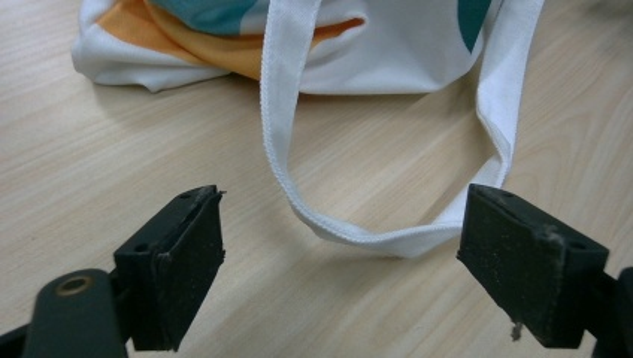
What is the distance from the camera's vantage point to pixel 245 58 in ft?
0.57

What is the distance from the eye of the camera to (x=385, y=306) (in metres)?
0.13

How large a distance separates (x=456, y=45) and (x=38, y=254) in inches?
8.68

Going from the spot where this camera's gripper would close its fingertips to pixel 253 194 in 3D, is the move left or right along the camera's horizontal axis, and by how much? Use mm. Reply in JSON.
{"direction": "left", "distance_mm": 40}

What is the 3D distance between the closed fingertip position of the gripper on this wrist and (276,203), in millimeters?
48

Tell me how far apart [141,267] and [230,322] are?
7.3cm

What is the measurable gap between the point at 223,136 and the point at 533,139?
0.602ft

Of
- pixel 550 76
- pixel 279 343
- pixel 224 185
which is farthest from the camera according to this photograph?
pixel 550 76

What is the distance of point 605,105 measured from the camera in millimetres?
221

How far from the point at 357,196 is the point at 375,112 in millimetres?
59

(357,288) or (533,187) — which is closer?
(357,288)

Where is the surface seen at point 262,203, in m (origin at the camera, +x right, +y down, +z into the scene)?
(-0.026, 0.011, 0.152)

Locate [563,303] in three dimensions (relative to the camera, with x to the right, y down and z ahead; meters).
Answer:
(0.047, 0.024, 0.061)

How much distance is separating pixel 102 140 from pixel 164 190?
4.5 cm

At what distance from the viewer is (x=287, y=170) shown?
158 mm

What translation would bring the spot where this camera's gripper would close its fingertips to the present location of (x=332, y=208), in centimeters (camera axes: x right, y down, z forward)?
(-0.2, 0.6, 4.1)

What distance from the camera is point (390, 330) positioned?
0.13 meters

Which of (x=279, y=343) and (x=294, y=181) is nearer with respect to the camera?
(x=279, y=343)

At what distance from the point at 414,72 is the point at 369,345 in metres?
0.14

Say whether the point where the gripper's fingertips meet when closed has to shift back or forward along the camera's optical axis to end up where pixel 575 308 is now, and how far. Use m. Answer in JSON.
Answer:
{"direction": "back", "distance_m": 0.053}

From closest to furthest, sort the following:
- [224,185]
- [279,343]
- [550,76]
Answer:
[279,343]
[224,185]
[550,76]

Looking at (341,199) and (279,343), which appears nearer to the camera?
(279,343)

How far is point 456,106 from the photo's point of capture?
0.20m

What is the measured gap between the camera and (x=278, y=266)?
137 mm

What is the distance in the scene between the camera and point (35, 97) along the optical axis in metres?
0.17

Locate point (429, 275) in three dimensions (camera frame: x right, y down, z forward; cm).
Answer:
(5.0, 4.2, 14.3)

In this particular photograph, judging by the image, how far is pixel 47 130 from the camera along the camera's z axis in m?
0.16
